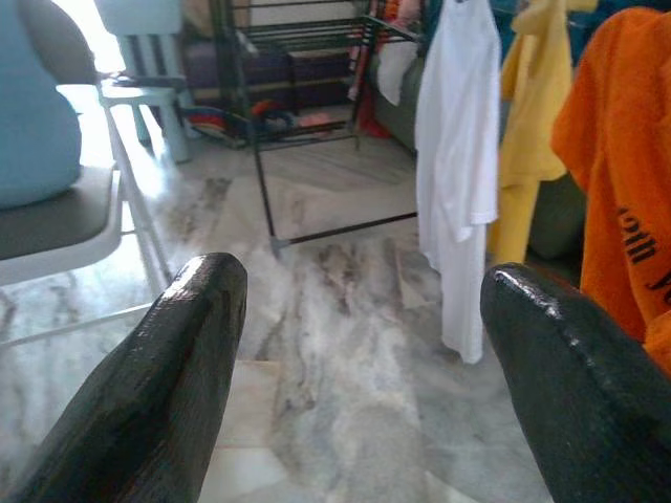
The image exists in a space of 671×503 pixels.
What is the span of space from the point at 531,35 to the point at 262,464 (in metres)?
0.879

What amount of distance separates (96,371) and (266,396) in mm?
872

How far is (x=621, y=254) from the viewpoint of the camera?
335mm

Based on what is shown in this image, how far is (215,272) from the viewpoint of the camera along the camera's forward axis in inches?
3.37

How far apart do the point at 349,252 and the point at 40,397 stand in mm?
801

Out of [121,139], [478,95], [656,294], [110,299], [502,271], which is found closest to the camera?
[502,271]

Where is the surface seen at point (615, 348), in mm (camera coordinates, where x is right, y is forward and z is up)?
(41, 63, -15)

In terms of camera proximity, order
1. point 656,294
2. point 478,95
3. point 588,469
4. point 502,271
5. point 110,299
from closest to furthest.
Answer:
1. point 588,469
2. point 502,271
3. point 656,294
4. point 478,95
5. point 110,299

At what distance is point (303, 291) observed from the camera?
1.111m

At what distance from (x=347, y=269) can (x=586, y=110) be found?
2.854 feet

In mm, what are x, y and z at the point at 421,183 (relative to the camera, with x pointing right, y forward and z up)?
(180, 920, 144)

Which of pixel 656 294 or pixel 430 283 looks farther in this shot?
pixel 430 283

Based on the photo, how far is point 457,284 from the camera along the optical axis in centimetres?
81.5

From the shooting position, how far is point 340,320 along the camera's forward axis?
1.034 m

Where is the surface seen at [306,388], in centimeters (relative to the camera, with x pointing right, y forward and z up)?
(-6.8, 89.0, -29.0)

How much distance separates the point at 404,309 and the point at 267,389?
1.250 feet

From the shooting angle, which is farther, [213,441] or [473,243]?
[473,243]

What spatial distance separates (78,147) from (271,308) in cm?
54.1

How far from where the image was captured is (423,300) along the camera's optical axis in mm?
1081

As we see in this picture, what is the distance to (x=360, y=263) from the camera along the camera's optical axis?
1.195 metres

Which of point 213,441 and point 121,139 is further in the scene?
point 121,139

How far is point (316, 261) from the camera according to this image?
3.958 ft

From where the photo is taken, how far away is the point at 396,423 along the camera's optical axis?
829 mm
